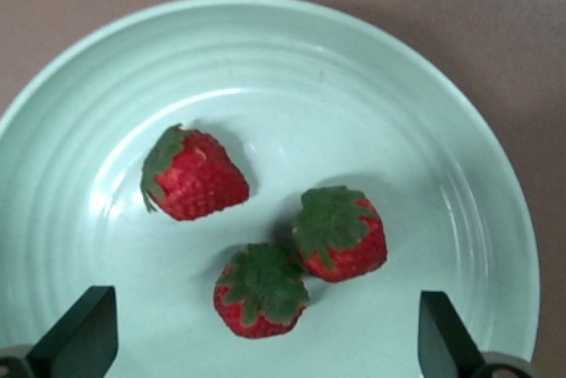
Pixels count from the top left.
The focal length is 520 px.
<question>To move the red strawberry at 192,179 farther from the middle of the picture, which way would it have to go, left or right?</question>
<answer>left</answer>
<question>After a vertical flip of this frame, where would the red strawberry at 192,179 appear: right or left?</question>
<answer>left</answer>
